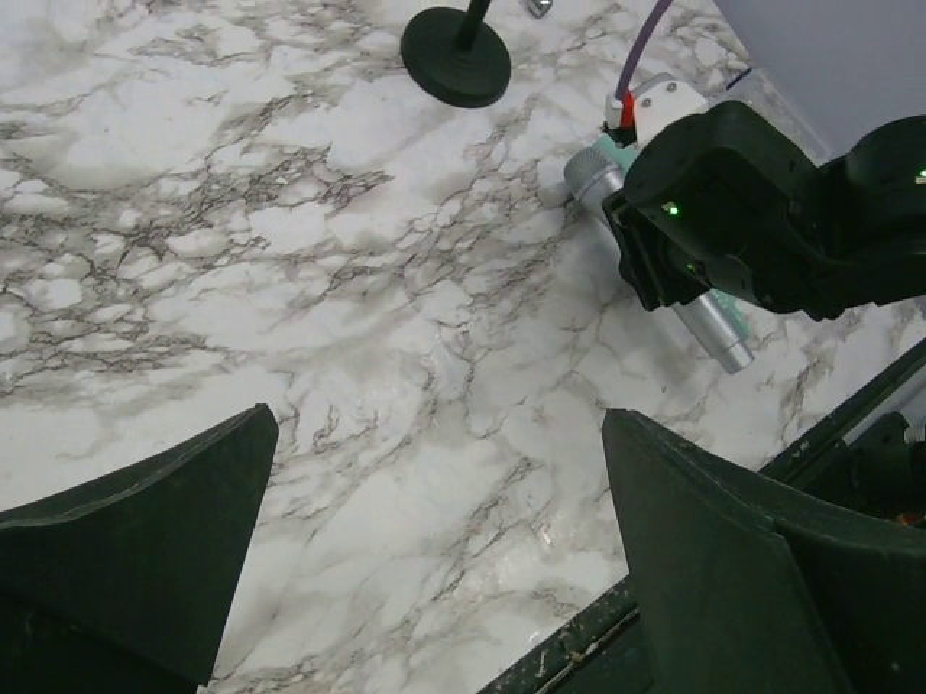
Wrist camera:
### please estimate depth for the silver microphone at pixel <593, 174>
In inches, please. A rough figure will do.
19 inches

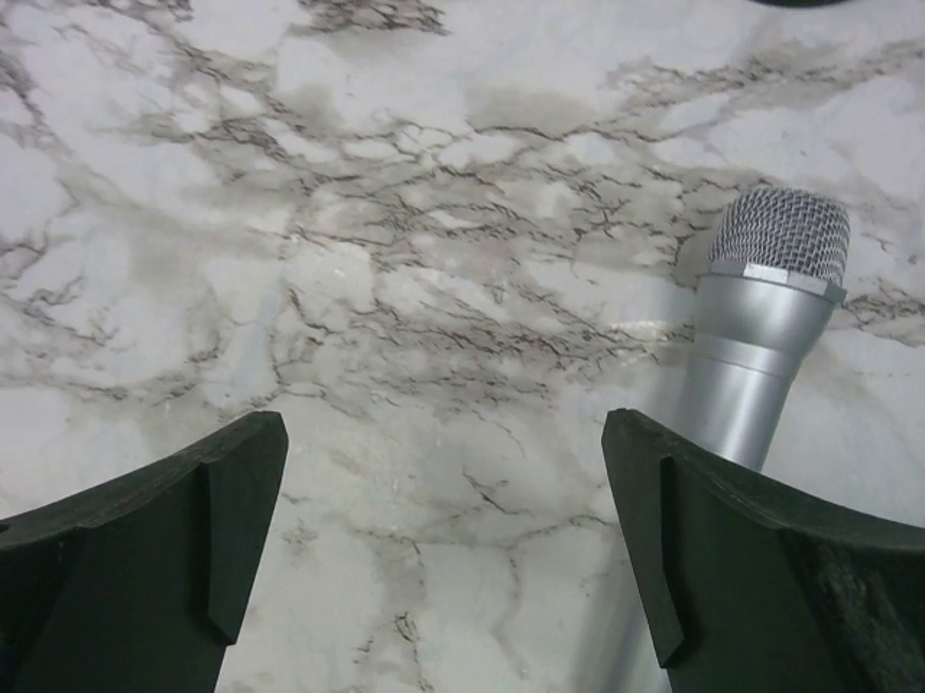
### please estimate depth for the silver microphone at pixel <769, 295>
In inches, please. A rough figure will do.
7 inches

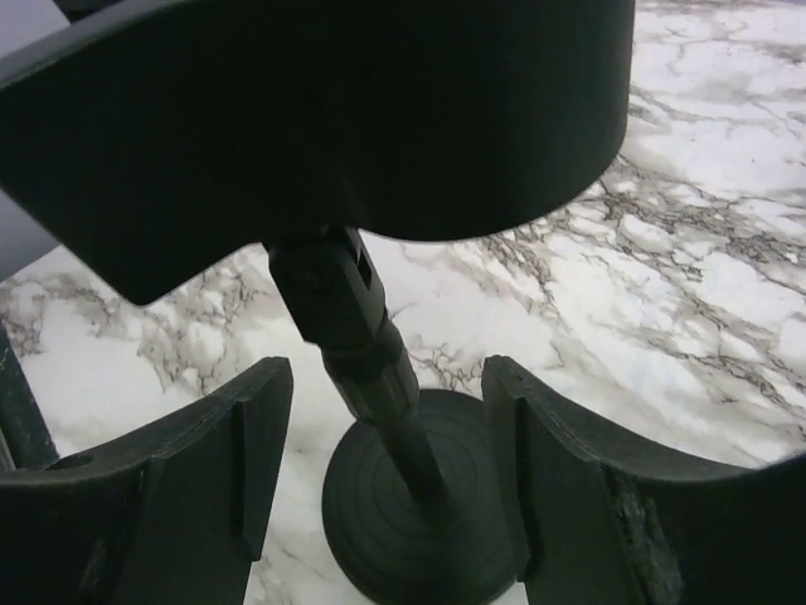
### please estimate depth for the stand at pixel <412, 516>
In inches, please. A rough figure will do.
9 inches

